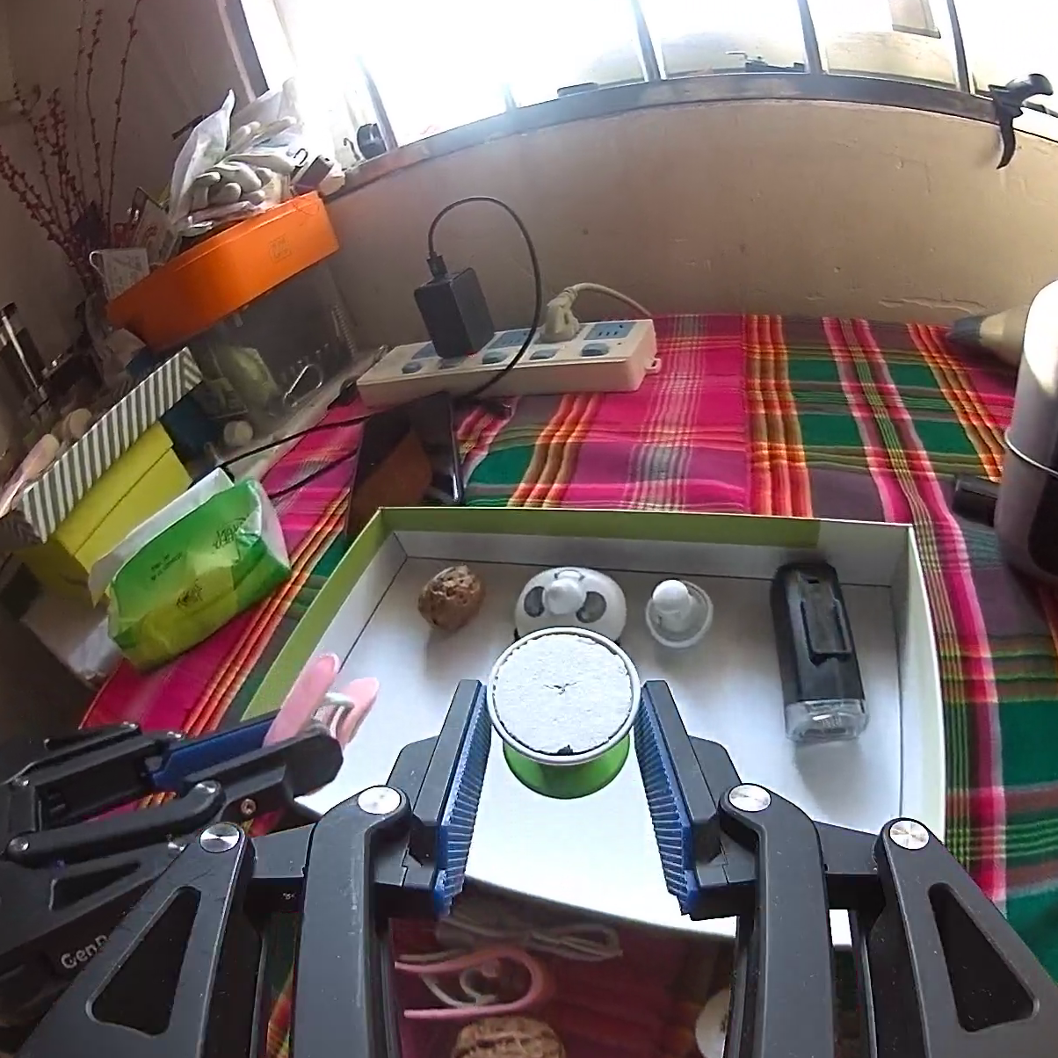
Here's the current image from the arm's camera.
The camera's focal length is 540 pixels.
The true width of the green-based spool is 3.2 centimeters.
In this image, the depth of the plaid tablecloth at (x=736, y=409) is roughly 31.4 centimeters.
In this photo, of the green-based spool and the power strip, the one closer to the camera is the green-based spool.
